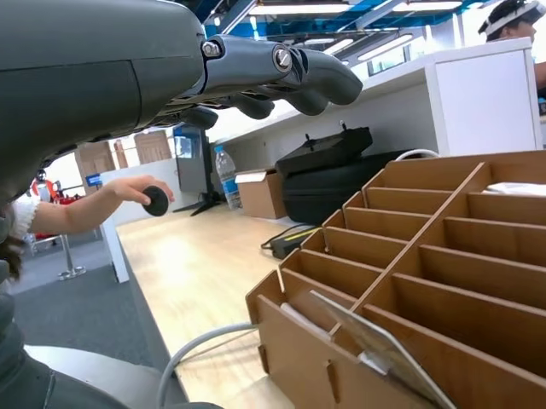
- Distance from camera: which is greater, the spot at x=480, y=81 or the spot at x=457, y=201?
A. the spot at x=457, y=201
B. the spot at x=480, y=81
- B
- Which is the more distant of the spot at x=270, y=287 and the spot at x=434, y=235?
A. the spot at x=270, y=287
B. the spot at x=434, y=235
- A
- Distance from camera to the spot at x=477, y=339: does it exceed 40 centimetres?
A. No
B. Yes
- A
